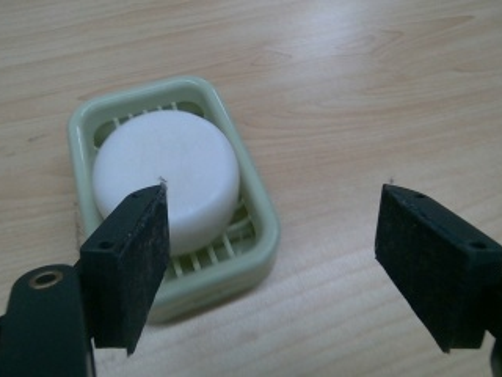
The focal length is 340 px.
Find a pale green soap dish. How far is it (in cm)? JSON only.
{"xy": [215, 272], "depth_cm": 14.5}
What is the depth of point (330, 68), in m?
0.252
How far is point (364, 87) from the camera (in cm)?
24.4
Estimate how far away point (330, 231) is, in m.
0.190
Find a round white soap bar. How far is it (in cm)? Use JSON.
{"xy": [168, 148], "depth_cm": 15.6}
